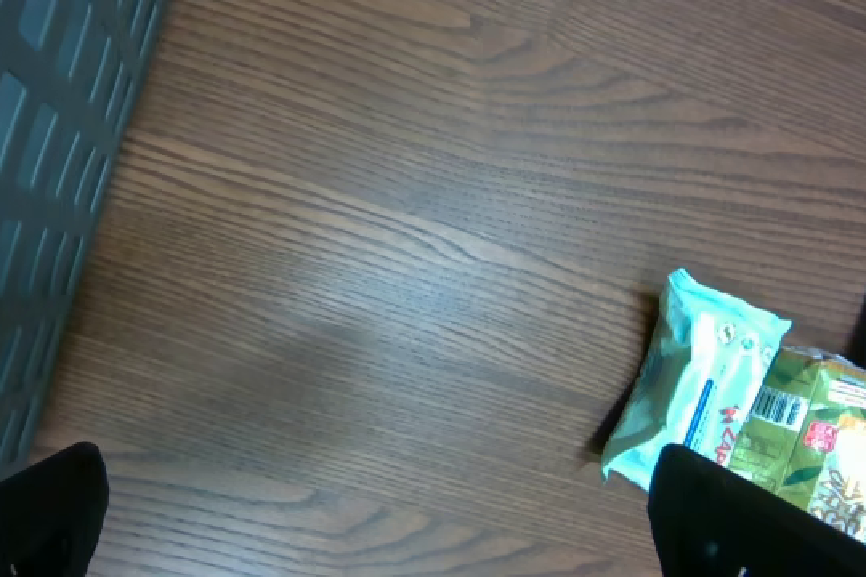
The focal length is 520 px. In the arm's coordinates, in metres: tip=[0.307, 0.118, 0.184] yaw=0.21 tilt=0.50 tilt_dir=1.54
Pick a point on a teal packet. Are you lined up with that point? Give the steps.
Teal packet: at (717, 335)
Going straight down, the gripper lands at: (321, 359)
Gap right in the image ≈ 0.213 m
Gap up in the image ≈ 0.016 m
Image right, in the arm's axes = (cos(yaw), sin(yaw)) = (cos(0.21), sin(0.21)) = (0.978, 0.208)
Image up, in the arm's axes = (-sin(yaw), cos(yaw)) = (-0.208, 0.978)
Move = gap right × image right + gap up × image up = 0.213 × (0.978, 0.208) + 0.016 × (-0.208, 0.978) = (0.205, 0.060) m
Goal = tip + move = (0.307, 0.118) + (0.205, 0.060) = (0.512, 0.178) m
Length of the move = √(0.205² + 0.060²) = 0.214 m
Lined up (within 0.02 m)? 0.214 ≥ 0.02, so no
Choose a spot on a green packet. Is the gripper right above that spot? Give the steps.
Green packet: at (807, 449)
Going straight down, the gripper lands at: (321, 359)
Gap right in the image ≈ 0.273 m
Gap up in the image ≈ -0.048 m
Image right, in the arm's axes = (cos(yaw), sin(yaw)) = (cos(0.21), sin(0.21)) = (0.978, 0.208)
Image up, in the arm's axes = (-sin(yaw), cos(yaw)) = (-0.208, 0.978)
Move = gap right × image right + gap up × image up = 0.273 × (0.978, 0.208) + (-0.048) × (-0.208, 0.978) = (0.277, 0.010) m
Goal = tip + move = (0.307, 0.118) + (0.277, 0.010) = (0.584, 0.128) m
Length of the move = √(0.277² + 0.010²) = 0.277 m
Lined up (within 0.02 m)? 0.277 ≥ 0.02, so no
